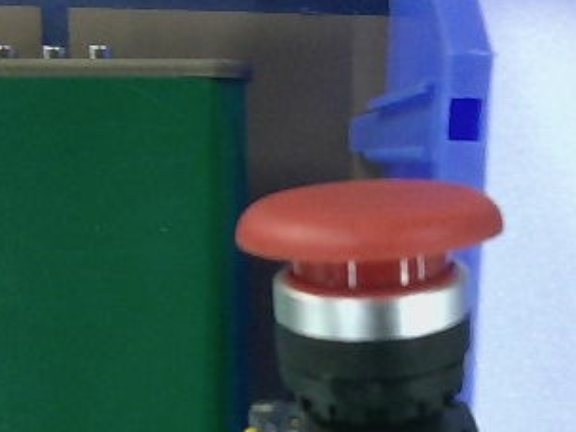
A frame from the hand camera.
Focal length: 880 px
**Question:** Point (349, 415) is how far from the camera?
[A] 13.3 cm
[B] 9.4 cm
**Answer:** [A] 13.3 cm

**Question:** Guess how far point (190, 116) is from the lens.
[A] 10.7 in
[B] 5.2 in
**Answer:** [A] 10.7 in

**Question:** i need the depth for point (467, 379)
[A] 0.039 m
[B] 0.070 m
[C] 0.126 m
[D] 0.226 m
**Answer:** [D] 0.226 m

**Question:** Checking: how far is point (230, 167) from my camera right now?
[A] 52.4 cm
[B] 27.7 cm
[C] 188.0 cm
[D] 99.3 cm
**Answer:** [B] 27.7 cm

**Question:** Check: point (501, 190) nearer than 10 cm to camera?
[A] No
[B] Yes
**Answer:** [A] No

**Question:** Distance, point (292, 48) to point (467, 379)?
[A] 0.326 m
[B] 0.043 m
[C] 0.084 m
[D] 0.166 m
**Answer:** [D] 0.166 m

